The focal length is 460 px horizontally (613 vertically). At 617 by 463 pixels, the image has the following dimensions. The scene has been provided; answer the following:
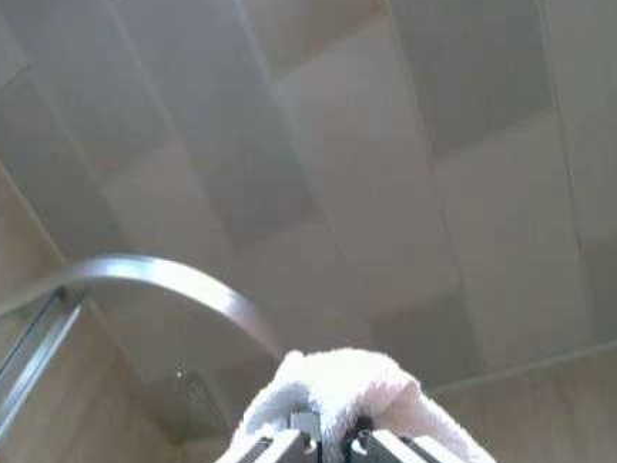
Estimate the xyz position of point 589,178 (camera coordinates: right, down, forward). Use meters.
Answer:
(0.703, -0.098, 1.165)

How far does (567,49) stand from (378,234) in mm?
564

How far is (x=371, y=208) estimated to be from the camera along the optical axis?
1306 mm

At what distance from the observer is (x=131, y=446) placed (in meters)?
1.610

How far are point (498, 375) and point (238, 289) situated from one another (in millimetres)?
863

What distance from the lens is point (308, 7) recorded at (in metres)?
1.117

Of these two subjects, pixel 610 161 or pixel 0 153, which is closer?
pixel 610 161

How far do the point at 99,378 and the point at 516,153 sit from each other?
141.9cm

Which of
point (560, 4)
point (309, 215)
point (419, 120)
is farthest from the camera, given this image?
point (309, 215)

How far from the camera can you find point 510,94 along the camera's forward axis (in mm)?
1115

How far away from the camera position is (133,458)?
1.599 m

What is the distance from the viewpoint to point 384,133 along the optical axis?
1208 millimetres

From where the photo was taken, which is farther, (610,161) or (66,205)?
(66,205)

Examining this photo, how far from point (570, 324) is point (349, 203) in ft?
2.314

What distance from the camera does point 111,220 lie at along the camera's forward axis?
1488 millimetres

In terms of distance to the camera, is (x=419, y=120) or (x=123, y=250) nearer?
(x=419, y=120)

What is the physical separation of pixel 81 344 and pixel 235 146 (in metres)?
0.786

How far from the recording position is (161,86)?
126.9cm

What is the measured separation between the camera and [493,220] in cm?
125.5

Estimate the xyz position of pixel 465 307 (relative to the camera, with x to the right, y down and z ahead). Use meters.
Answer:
(0.471, 0.171, 1.384)

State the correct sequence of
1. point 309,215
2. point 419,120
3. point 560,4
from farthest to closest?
point 309,215 > point 419,120 > point 560,4

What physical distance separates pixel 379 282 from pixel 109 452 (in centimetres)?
100.5

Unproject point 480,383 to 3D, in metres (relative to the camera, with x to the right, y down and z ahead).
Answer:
(0.564, 0.374, 1.491)
